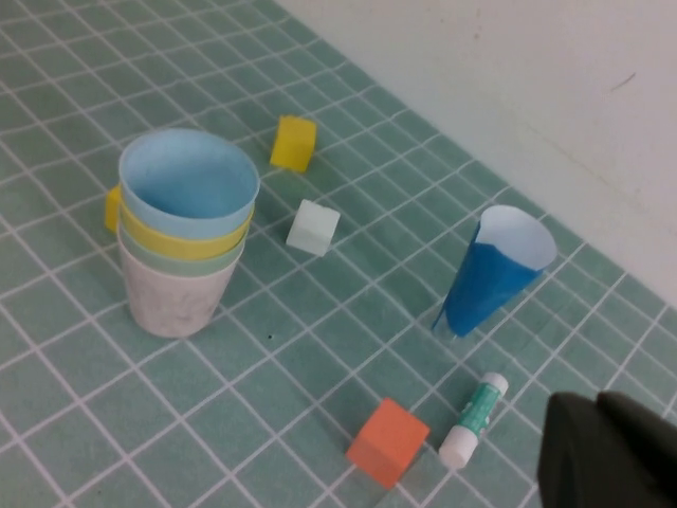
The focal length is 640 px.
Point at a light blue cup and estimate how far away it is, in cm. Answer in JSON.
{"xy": [188, 184], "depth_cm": 39.6}
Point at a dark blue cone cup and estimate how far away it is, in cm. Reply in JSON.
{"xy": [511, 249], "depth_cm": 44.2}
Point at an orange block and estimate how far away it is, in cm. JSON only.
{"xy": [384, 449], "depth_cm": 39.3}
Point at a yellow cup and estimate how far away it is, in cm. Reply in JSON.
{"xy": [175, 248], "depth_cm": 36.2}
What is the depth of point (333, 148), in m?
0.63
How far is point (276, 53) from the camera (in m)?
0.71
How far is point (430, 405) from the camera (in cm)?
46.6
